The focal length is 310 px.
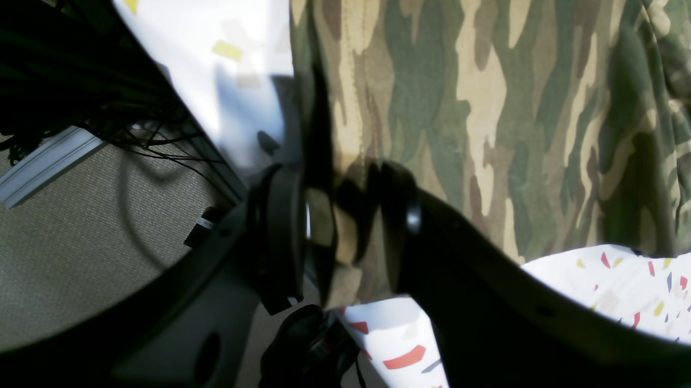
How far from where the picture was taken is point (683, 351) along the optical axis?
0.142ft

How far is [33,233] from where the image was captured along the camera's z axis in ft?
2.05

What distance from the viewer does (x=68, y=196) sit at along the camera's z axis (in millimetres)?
631

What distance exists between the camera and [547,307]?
0.06 m
